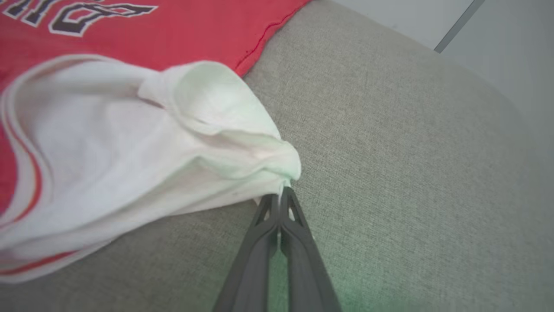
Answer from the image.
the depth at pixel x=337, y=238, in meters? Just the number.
0.116

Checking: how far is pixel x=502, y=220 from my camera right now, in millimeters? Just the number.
151

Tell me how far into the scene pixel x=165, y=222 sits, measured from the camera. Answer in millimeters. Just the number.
100

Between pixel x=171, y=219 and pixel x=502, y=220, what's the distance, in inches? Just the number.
8.7

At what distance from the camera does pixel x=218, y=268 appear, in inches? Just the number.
3.8

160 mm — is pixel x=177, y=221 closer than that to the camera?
Yep

